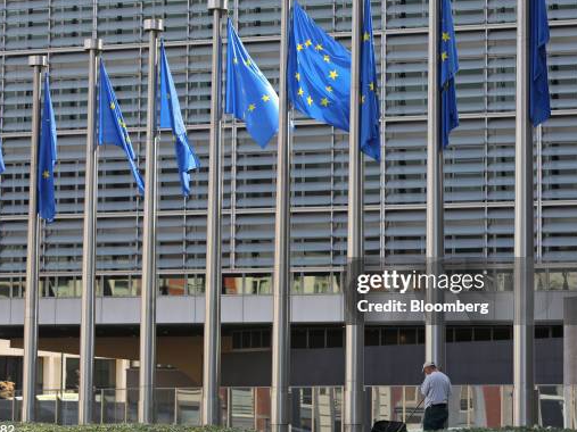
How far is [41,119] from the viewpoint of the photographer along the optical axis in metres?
41.8

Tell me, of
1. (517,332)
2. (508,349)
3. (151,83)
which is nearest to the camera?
(517,332)

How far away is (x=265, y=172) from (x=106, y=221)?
6.72 meters

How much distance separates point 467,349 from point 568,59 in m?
11.5

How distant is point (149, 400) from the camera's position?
38833 mm

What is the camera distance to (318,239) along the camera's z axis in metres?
55.5

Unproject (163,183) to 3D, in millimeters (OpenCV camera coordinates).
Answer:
(-4934, -1278, 57755)

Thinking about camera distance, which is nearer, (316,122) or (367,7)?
(367,7)

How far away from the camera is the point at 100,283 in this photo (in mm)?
57749

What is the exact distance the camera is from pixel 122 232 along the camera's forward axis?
5759 cm

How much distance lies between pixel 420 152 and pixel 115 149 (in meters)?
12.2

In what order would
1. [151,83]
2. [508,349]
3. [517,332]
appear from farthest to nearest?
1. [508,349]
2. [151,83]
3. [517,332]

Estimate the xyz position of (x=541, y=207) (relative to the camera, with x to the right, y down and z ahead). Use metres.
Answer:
(9.25, -0.31, 53.73)

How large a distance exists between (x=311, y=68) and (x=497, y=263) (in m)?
19.7

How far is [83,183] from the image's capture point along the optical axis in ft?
192

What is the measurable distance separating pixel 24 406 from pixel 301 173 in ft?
58.4

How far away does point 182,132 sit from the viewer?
38483 millimetres

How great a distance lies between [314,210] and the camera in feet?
183

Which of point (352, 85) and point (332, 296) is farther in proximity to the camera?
point (332, 296)

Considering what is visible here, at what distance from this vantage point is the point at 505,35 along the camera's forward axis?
54781 millimetres

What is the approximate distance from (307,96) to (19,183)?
88.6 feet

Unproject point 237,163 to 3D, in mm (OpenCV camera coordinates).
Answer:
(-1984, -2051, 56800)

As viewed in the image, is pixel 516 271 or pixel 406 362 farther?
pixel 406 362
